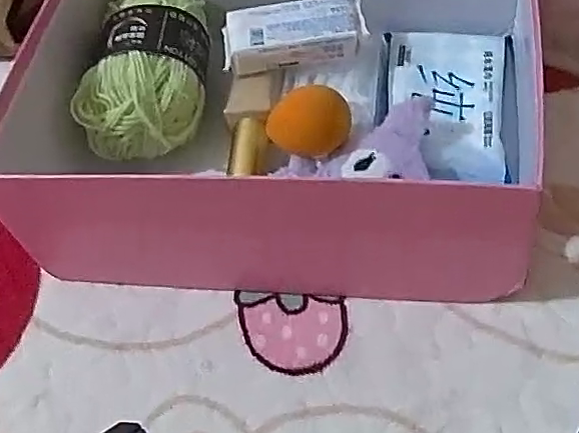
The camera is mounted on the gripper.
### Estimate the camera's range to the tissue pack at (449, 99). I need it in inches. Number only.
17.8

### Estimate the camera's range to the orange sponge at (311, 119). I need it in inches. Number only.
15.7

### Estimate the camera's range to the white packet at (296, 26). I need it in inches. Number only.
17.3

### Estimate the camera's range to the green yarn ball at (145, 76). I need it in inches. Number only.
16.5

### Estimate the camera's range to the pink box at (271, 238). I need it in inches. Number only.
14.3

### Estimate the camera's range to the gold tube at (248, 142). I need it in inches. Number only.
17.2

